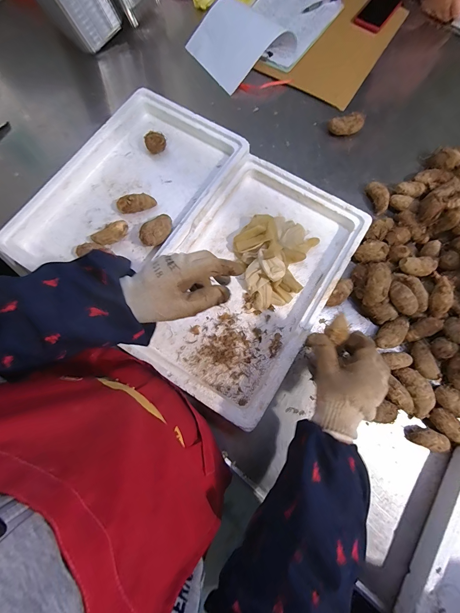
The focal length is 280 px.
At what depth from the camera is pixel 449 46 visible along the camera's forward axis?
72.3 centimetres

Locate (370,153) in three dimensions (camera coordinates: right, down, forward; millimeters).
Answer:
(334, -363, 630)

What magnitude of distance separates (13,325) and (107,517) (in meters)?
0.216

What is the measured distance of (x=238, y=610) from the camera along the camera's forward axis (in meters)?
0.269

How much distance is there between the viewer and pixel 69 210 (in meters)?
0.582

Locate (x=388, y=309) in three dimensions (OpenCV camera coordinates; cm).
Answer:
(29.2, 0.4, 49.8)

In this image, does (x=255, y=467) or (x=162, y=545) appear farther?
(x=255, y=467)

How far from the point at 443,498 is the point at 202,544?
1.466 feet

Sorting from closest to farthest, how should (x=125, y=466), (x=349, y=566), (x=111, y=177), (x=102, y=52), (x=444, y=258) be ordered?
(x=125, y=466) → (x=349, y=566) → (x=444, y=258) → (x=111, y=177) → (x=102, y=52)

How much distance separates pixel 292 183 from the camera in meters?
0.567

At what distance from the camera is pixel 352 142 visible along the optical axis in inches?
25.35

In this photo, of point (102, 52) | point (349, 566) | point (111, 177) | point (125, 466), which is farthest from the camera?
point (102, 52)

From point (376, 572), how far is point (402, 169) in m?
0.778

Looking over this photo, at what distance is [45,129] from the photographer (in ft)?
2.194

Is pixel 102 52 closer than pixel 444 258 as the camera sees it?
No

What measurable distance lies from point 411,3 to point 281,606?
50.92 inches

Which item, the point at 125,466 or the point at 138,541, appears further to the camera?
the point at 125,466

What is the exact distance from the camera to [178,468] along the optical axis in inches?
10.76

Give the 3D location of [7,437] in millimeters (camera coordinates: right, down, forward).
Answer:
(-149, 87, 199)

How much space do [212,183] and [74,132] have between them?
0.370 m

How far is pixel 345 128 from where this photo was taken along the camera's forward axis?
61.4cm

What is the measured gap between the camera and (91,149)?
0.591 m

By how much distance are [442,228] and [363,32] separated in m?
0.598
